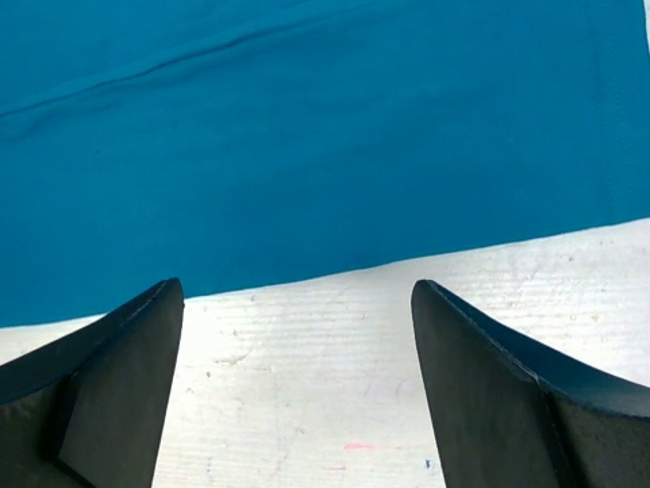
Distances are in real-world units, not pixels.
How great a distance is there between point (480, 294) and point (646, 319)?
6.9cm

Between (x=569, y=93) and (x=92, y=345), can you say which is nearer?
(x=92, y=345)

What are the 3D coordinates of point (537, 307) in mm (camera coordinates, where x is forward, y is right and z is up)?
(235, 92, -27)

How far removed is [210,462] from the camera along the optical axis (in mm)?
270

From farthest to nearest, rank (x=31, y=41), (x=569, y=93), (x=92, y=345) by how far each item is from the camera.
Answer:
(x=31, y=41) → (x=569, y=93) → (x=92, y=345)

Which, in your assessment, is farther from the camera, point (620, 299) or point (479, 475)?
point (620, 299)

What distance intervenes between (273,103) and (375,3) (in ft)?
0.199

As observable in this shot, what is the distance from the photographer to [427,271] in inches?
9.42

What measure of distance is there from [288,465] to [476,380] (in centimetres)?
19.1

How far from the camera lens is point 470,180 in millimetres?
230

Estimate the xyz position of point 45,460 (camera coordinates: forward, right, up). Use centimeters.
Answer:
(7.0, -3.8, -2.9)

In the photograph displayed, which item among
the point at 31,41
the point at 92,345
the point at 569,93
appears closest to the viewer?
the point at 92,345

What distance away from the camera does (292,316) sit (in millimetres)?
252

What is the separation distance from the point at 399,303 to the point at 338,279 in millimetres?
30

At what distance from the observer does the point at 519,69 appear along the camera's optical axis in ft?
0.723

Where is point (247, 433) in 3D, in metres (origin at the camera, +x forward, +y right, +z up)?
(0.265, -0.038, -0.094)

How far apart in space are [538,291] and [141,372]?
0.590 feet

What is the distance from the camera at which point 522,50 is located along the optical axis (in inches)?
8.63

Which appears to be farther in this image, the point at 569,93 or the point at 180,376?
the point at 180,376

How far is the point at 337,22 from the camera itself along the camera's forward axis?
227 millimetres

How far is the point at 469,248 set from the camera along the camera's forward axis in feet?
0.770

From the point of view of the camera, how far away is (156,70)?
24.2 cm

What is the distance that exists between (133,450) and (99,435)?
2.0cm
